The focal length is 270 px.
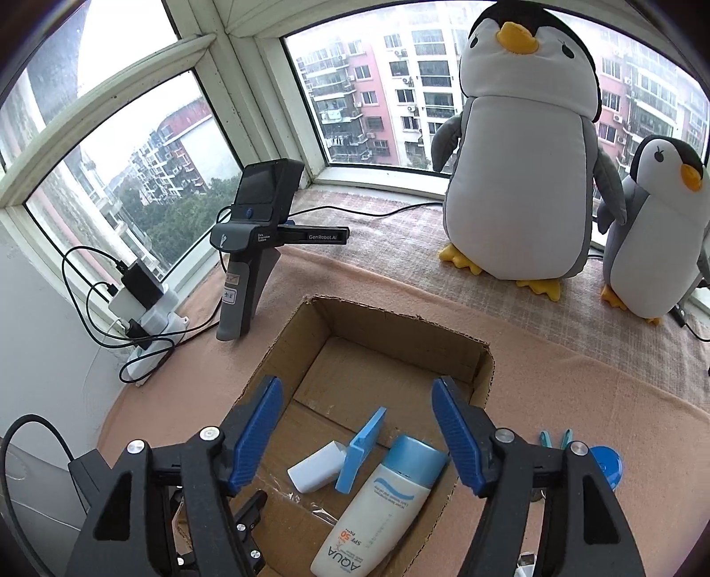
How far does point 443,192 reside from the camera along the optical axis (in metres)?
0.367

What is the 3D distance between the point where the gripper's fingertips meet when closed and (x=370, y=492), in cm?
10.1

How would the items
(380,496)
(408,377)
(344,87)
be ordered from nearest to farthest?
1. (380,496)
2. (408,377)
3. (344,87)

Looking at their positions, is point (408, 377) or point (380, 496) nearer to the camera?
point (380, 496)

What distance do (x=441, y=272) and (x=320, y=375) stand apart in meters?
0.176

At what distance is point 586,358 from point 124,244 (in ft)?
2.109

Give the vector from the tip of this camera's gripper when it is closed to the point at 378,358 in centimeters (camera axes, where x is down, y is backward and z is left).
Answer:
(1.1, -12.4, -2.0)

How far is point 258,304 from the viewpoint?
1.122ft

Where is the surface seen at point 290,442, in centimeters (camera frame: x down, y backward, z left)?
(12.4, -22.5, 6.0)

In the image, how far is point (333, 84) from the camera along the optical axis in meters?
0.334

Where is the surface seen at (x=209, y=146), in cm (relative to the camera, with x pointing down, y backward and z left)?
(-29.2, -38.2, 26.6)

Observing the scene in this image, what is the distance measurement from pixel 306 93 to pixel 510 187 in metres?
0.388

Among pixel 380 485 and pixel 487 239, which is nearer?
pixel 380 485

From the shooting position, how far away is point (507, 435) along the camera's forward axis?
0.228 feet

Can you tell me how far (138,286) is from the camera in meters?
0.295

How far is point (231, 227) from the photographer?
27.3cm

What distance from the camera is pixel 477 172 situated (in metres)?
0.213

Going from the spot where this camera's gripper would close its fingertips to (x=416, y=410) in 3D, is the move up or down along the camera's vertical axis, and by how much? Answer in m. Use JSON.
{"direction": "down", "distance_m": 0.050}

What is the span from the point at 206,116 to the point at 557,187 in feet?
1.732

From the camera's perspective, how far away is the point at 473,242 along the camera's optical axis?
0.868ft

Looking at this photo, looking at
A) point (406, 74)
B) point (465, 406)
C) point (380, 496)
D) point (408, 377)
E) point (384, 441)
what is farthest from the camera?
point (406, 74)

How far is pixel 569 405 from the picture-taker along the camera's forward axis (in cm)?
18.1

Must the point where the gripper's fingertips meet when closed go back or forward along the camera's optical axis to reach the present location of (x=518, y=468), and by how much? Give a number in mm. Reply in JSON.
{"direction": "back", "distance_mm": 74}

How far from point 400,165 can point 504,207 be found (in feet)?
0.832

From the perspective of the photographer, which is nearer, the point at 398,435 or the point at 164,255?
the point at 398,435

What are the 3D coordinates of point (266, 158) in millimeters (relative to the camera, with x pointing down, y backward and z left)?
(-276, -436, 166)

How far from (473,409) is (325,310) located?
0.184m
